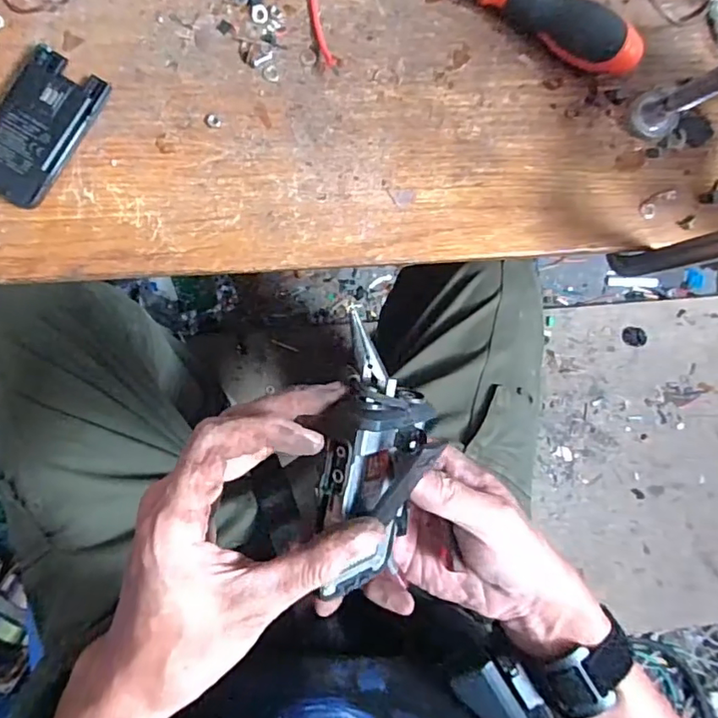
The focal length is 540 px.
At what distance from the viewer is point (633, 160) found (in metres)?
0.359

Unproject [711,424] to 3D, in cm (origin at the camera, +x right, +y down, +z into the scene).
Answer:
(68.3, 12.3, 114.6)

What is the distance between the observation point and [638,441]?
111.1cm

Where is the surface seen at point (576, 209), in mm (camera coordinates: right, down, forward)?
(137, -97, 356)

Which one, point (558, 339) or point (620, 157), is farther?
point (558, 339)

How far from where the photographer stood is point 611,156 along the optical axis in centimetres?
35.7

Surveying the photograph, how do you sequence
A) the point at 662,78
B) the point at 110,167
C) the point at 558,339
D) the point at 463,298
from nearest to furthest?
1. the point at 110,167
2. the point at 662,78
3. the point at 463,298
4. the point at 558,339

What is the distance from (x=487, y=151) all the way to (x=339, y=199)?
99 mm

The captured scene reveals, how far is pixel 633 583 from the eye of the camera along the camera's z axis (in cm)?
107.7

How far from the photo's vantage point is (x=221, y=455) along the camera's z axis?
216 mm

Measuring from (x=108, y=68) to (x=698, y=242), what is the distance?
36.1 centimetres

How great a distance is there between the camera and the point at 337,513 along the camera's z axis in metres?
0.251

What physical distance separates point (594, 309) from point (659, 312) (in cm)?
13.5

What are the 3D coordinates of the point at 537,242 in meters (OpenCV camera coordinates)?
(0.111, -0.075, 0.351)

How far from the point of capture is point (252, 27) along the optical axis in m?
0.320

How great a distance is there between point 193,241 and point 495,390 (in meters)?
0.305

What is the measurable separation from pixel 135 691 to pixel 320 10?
38.1cm

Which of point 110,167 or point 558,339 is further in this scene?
point 558,339

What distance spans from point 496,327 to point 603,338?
2.259 ft

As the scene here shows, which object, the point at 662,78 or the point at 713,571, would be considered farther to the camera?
the point at 713,571

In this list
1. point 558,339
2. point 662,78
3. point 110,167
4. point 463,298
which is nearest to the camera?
point 110,167

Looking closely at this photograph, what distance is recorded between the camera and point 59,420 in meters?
0.438

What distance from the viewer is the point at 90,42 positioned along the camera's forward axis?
12.16 inches
